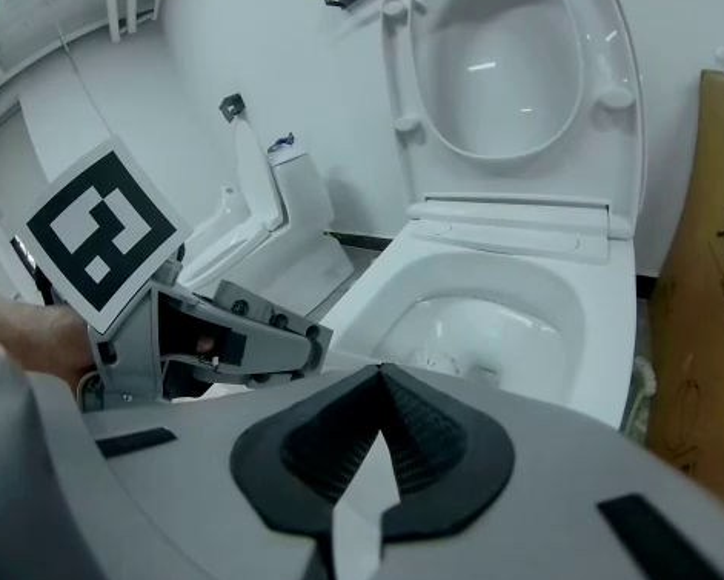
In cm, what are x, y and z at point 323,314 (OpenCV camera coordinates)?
(-17.2, 11.2, 104.9)

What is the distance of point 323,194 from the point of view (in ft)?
2.98

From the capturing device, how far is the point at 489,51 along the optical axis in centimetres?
20.7

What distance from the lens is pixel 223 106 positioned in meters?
1.08

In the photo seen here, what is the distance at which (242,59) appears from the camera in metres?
0.82

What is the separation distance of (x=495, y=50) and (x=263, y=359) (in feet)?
1.57

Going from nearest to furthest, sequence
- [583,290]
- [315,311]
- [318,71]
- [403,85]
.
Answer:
[583,290]
[403,85]
[318,71]
[315,311]

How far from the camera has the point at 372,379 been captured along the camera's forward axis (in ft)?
0.34

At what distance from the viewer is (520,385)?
336 mm

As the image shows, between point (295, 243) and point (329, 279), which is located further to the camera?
point (329, 279)

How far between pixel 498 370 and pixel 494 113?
0.46 meters

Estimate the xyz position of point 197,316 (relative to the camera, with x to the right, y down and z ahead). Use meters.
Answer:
(-0.087, 0.016, 0.112)

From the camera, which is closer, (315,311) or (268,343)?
(268,343)

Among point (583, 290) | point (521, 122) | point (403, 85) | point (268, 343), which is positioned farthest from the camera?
point (403, 85)

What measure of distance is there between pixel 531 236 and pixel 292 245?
82.6cm

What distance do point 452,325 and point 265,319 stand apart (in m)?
0.35

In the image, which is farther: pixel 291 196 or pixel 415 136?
pixel 291 196

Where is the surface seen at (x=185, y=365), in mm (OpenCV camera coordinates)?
(-107, 49, 125)

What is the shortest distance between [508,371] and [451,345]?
117mm

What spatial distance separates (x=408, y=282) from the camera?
0.37 metres

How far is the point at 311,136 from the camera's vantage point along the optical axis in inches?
37.32

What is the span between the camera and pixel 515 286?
310 millimetres

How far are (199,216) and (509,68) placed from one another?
268.2 cm
